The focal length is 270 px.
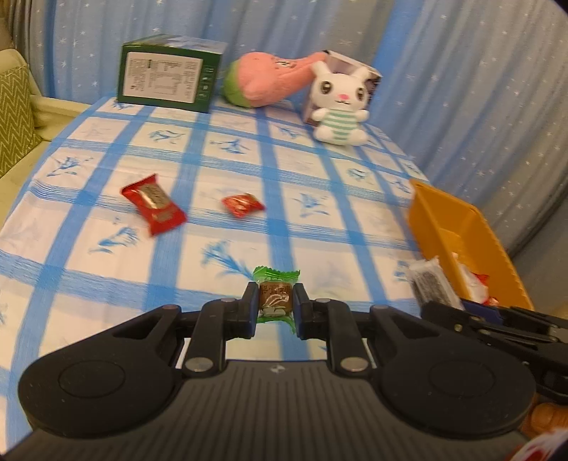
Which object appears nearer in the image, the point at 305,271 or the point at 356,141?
the point at 305,271

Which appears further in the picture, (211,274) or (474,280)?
(474,280)

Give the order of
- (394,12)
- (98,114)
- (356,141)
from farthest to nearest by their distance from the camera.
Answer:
(394,12) > (356,141) > (98,114)

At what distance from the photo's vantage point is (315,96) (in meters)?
0.511

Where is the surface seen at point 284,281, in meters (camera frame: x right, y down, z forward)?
(0.004, 0.031, 0.146)

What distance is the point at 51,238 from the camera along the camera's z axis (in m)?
0.205

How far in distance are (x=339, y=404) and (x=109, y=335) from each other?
0.067 m

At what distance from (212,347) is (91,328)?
177mm

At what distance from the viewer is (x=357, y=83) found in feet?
1.601

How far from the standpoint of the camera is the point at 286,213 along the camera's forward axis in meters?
0.348

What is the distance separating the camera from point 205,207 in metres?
0.310

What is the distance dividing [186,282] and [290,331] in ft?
0.352

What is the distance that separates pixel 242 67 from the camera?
1.691 feet

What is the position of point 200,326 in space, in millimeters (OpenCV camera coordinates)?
(-25, 33, 79)

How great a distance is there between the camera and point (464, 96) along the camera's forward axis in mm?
660

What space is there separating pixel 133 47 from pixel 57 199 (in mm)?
332

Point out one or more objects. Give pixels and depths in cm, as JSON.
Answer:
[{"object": "large red packet", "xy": [154, 204], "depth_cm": 25.1}, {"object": "blue checked cloth", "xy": [284, 170], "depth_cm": 41.8}, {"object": "small green-wrapped candy", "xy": [275, 296], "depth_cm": 13.8}, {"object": "small red packet", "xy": [243, 205], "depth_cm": 31.2}, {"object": "white rabbit plush", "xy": [339, 106], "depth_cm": 50.1}, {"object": "pink plush", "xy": [265, 83], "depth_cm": 50.2}]

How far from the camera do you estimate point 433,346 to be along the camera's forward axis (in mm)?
61
